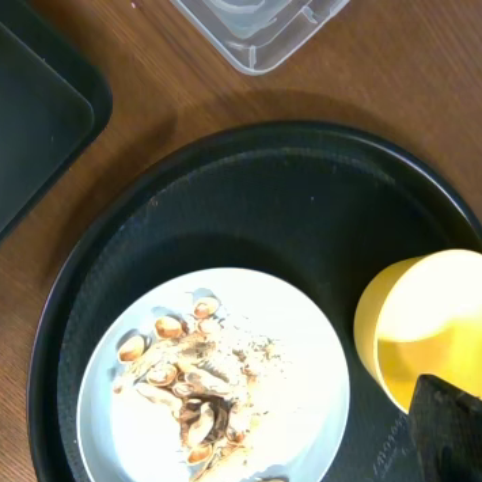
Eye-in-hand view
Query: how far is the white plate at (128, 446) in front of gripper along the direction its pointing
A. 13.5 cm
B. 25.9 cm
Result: A
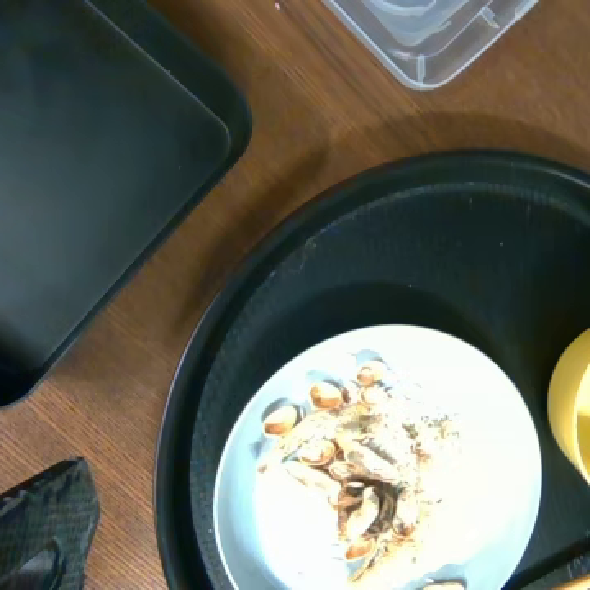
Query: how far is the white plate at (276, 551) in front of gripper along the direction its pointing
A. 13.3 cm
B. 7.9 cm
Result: A
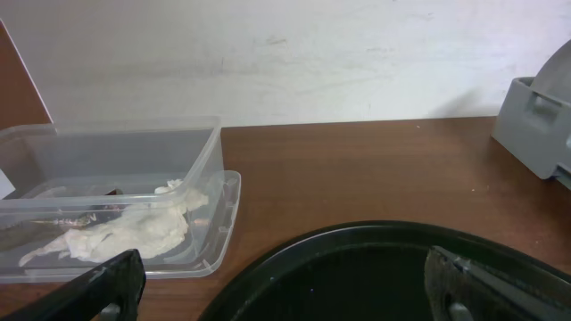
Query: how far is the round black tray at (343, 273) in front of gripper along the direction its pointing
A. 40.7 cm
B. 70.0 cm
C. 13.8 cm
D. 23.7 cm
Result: C
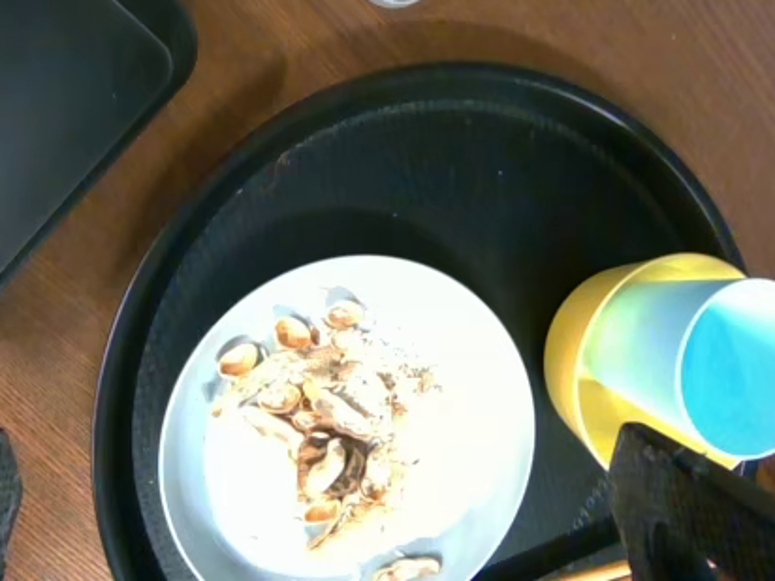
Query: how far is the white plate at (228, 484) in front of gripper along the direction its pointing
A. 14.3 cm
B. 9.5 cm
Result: A
